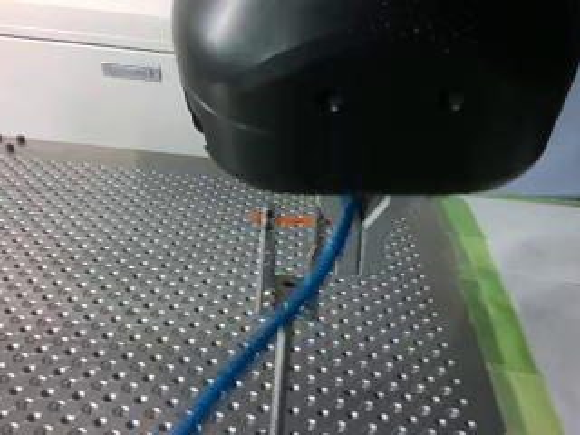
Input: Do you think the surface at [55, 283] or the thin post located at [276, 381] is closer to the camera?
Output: The thin post located at [276, 381]
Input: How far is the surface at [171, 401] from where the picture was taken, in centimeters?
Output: ~36.7 cm
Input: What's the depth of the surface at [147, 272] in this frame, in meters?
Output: ~0.495 m
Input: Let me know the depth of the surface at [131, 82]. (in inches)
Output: ~45.7 in
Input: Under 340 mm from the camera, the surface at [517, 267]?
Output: No
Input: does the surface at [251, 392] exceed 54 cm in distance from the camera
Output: No
